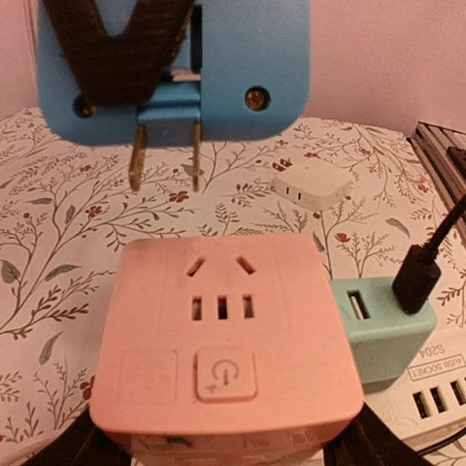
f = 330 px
the adapter at (227,368) alignment move from the tool axis (mm; positive means right and up): (0, 32)
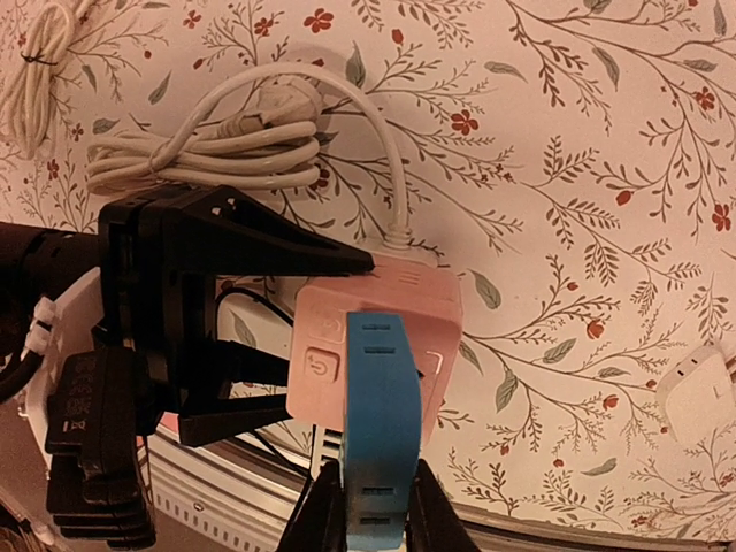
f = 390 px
the pink socket cube alignment move from the tool axis (mm; positive means right and up): (17, 20)
